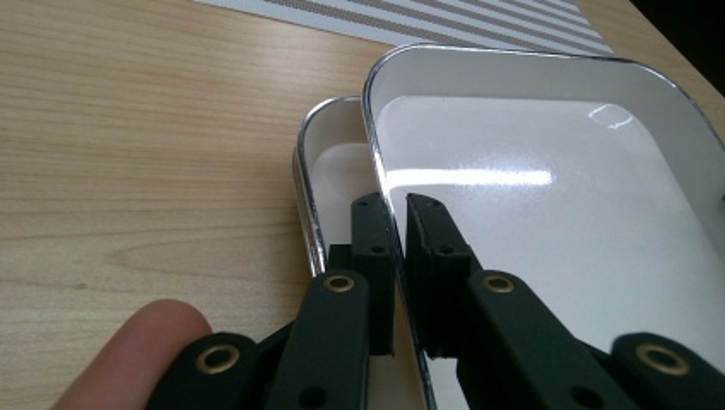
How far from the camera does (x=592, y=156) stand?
0.568 feet

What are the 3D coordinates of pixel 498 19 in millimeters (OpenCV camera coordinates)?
(111, -152, 302)

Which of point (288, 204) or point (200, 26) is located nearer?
point (288, 204)

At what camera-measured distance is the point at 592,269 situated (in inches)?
5.71

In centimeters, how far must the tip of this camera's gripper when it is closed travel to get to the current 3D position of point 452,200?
4.2

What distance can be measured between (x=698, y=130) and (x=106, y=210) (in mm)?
239

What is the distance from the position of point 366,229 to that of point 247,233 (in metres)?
0.055

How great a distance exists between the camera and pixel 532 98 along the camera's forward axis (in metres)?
0.182

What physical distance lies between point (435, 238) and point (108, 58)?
144mm

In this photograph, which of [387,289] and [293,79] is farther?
[293,79]

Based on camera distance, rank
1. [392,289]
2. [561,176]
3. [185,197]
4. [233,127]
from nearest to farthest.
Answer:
[392,289] → [185,197] → [233,127] → [561,176]

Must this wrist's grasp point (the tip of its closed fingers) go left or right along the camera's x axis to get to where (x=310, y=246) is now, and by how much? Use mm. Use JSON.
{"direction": "left", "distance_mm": 23}

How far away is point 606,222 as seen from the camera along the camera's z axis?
160 millimetres

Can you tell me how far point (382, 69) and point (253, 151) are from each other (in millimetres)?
58

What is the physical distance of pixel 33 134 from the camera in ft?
0.381

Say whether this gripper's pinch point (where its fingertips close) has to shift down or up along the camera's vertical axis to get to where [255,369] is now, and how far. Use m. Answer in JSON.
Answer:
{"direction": "down", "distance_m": 0.018}

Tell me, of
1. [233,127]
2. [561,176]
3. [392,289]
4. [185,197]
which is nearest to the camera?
[392,289]

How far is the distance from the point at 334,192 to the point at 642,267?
130 mm

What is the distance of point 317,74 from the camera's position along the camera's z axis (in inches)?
7.15

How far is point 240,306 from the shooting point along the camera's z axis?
4.35 inches

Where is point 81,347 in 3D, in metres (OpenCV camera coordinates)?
(-0.070, 0.036, 0.092)

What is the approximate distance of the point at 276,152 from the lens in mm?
147

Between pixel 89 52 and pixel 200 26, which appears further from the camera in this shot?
pixel 200 26

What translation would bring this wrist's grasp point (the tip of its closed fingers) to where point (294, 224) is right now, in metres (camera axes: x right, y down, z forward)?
(-0.034, -0.001, 0.019)

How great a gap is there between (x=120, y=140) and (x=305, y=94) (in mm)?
78

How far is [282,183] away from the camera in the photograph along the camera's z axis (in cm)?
13.9

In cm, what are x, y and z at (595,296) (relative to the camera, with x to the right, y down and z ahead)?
(8.7, 3.4, 13.8)
